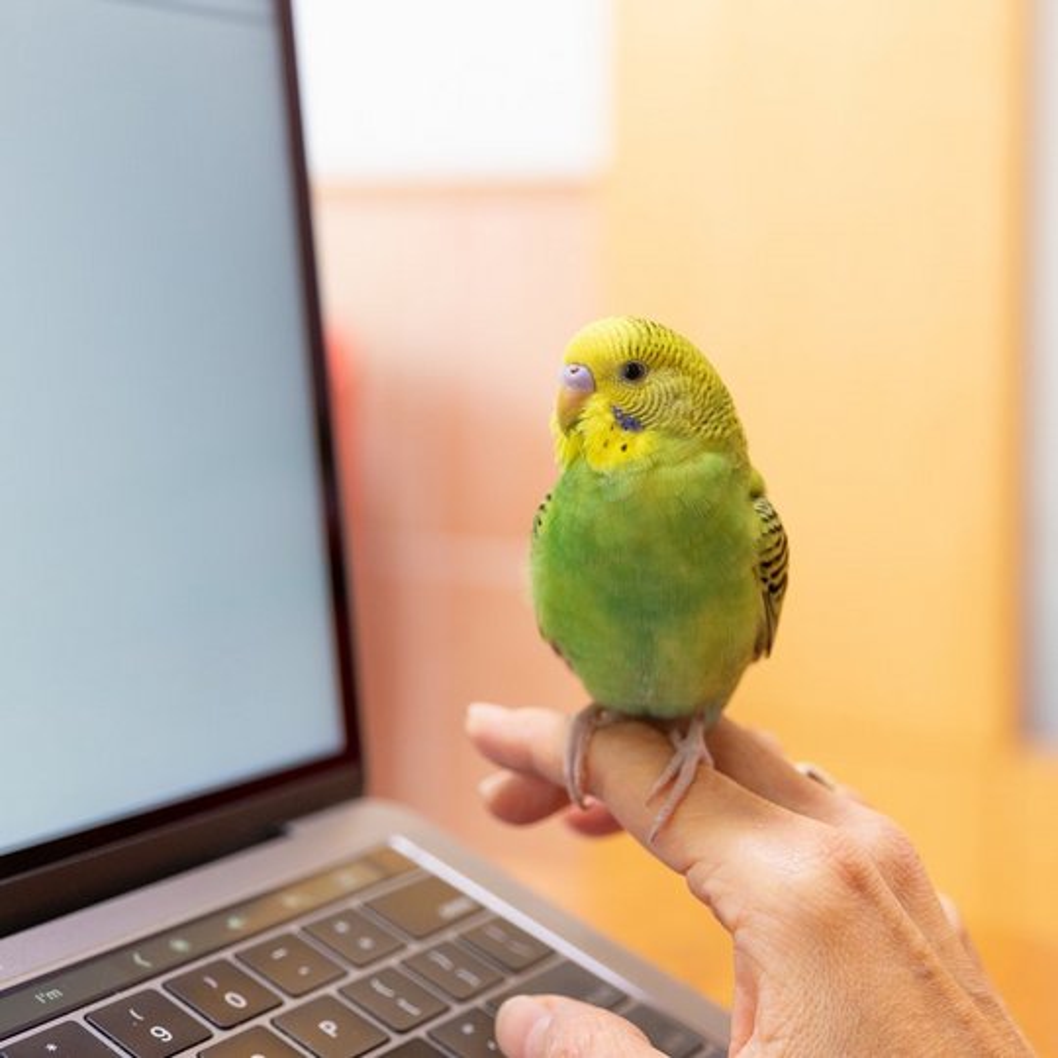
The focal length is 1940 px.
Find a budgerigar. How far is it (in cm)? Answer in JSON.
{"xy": [653, 541], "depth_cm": 35.2}
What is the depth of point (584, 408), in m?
0.348
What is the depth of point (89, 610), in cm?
38.7
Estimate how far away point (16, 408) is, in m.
0.374
